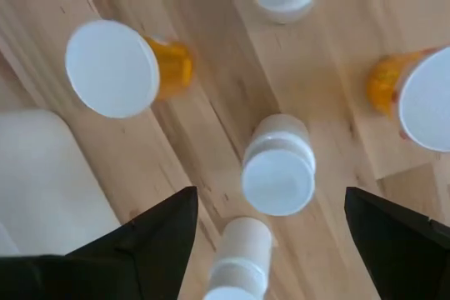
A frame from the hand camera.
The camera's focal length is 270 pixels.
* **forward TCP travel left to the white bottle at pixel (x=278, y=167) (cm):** 2.1
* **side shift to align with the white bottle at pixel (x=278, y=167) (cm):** right: 0.4
